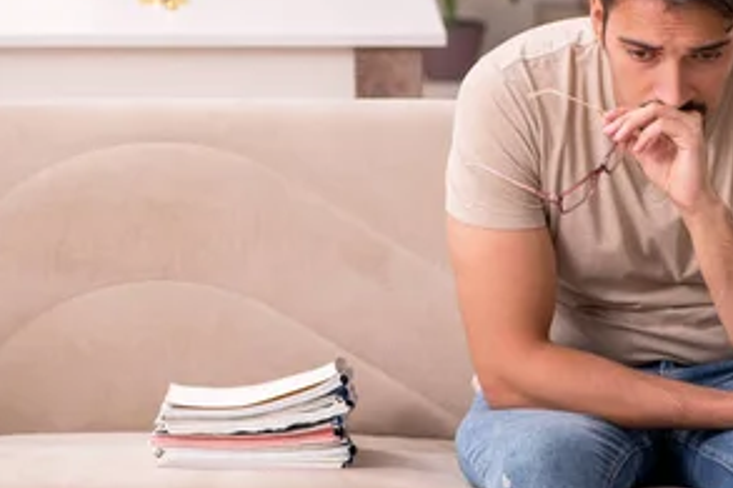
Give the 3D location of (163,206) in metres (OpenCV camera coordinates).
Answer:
(-0.25, -0.05, 4.66)

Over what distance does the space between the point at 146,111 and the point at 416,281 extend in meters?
0.40

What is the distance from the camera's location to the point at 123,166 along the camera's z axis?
184 inches

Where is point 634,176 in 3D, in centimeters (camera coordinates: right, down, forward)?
(29, -7, 412)

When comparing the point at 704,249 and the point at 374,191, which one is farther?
the point at 374,191

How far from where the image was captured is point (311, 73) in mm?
6286

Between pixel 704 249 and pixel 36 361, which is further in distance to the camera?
pixel 36 361

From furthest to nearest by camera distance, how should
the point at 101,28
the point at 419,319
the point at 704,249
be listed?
the point at 101,28 > the point at 419,319 > the point at 704,249

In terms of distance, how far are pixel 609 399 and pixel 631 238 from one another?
22 cm

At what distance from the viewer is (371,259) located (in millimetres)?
4642

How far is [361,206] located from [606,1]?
78 cm

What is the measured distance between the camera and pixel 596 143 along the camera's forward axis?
409 cm

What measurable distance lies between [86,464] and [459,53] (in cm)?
580

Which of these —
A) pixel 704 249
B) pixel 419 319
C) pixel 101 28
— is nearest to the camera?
pixel 704 249

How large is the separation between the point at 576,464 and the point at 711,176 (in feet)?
1.44

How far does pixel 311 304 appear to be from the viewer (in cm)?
464

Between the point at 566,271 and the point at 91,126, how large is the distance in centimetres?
79

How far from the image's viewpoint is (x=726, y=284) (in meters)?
3.91

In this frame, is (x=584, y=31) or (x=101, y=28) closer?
(x=584, y=31)

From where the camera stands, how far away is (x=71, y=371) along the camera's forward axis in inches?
183

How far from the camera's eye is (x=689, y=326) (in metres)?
4.19

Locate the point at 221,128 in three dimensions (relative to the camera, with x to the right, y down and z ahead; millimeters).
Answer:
(-179, -142, 4679)

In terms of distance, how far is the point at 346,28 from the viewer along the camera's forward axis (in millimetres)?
6332
